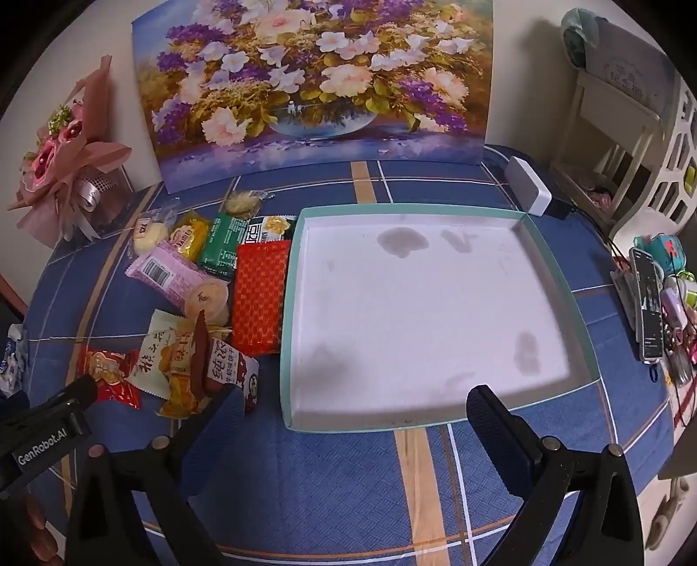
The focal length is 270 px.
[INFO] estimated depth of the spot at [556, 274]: 0.244m.
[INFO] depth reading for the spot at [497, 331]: 0.233m.
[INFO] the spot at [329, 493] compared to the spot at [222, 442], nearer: The spot at [222, 442].
